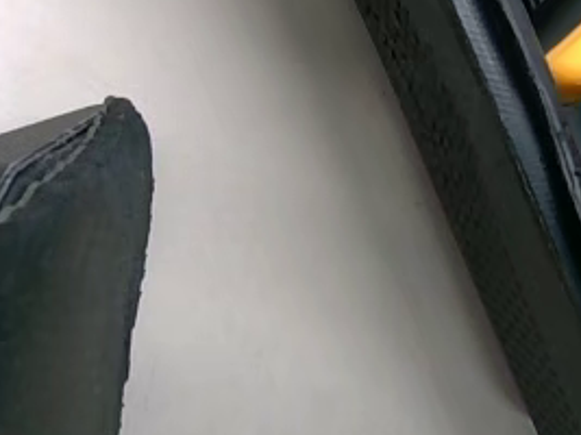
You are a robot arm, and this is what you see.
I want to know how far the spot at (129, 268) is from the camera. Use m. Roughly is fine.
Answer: About 0.09 meters
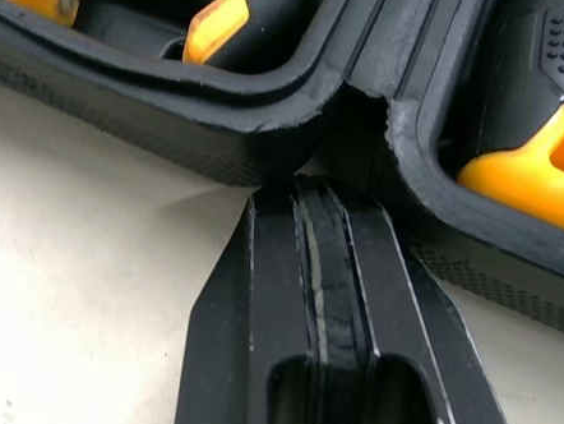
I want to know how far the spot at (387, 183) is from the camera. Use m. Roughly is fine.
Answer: About 0.07 meters
